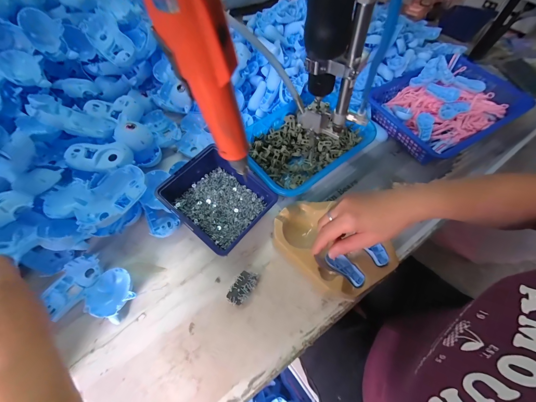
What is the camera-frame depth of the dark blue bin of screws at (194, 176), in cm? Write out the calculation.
Edges: (182, 166), (250, 230)
Physical span across the line of sight ≈ 16.8 cm
Span in the image = √((250 − 182)² + (230 − 166)²) = 93 px
Focal length ≈ 230 px
Distance = focal length × physical span ÷ span in the image = 230 × 16.8 ÷ 93 = 41.5 cm
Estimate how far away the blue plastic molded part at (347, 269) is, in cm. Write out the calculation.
Edges: (326, 254), (364, 283)
Physical span across the line of sight ≈ 7.5 cm
Span in the image = √((364 − 326)² + (283 − 254)²) = 48 px
Distance = focal length × physical span ÷ span in the image = 230 × 7.5 ÷ 48 = 35.9 cm
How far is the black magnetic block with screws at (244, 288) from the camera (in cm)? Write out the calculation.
Edges: (253, 272), (231, 303)
Physical span across the line of sight ≈ 6.2 cm
Span in the image = √((253 − 231)² + (303 − 272)²) = 38 px
Distance = focal length × physical span ÷ span in the image = 230 × 6.2 ÷ 38 = 37.5 cm
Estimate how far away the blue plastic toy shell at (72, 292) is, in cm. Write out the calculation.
Edges: (95, 255), (48, 313)
Physical span across the line of sight ≈ 12.2 cm
Span in the image = √((95 − 48)² + (313 − 255)²) = 75 px
Distance = focal length × physical span ÷ span in the image = 230 × 12.2 ÷ 75 = 37.4 cm
